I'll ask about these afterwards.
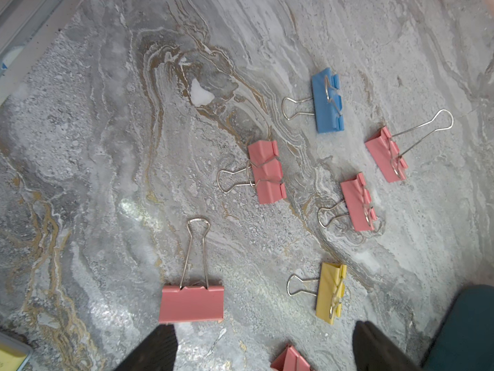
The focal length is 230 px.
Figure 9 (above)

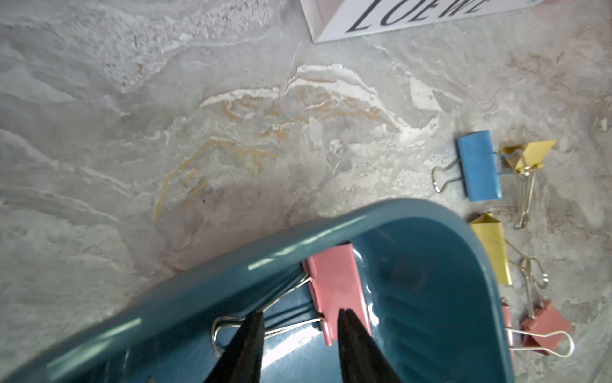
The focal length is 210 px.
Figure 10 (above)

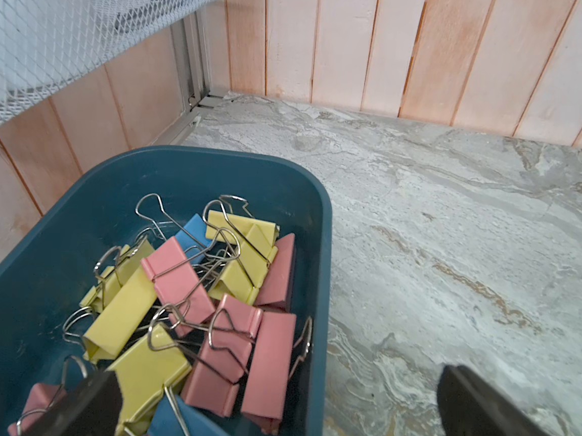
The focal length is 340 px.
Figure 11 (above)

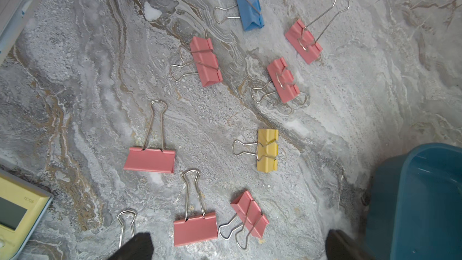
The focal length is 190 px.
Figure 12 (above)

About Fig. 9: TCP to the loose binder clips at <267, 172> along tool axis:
12.4 centimeters
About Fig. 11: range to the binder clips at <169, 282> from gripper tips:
13.2 centimeters
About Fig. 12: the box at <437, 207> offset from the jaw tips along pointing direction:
14.0 centimeters
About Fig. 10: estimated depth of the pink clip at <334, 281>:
11.2 centimeters
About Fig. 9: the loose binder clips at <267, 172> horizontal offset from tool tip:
Right by 0.3 centimeters
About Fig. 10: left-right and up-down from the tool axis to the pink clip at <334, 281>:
Right by 1.8 centimeters / up by 0.0 centimeters
